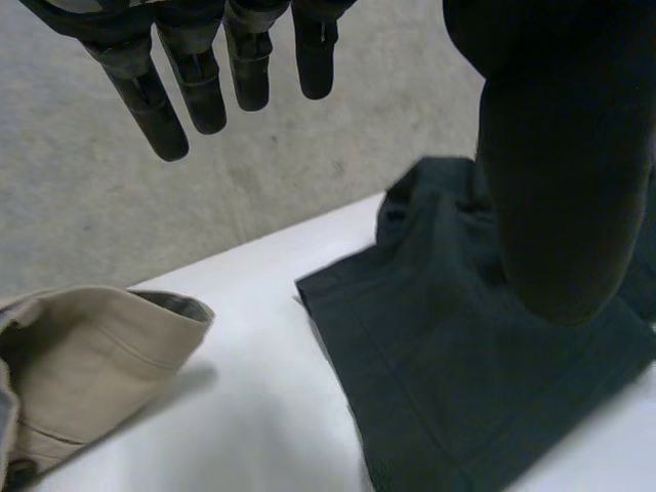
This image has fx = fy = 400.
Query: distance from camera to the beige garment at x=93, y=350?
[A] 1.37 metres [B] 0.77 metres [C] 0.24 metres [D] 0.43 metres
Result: C
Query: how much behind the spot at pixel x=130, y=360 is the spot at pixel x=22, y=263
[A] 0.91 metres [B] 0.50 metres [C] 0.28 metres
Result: C
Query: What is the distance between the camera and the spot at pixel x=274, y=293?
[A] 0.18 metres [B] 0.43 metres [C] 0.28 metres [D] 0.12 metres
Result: B
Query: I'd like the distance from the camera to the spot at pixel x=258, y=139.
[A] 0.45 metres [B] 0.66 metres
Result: B
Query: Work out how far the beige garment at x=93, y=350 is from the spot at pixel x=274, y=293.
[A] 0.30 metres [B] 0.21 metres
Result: B
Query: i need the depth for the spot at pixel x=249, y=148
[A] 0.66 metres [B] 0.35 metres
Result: A
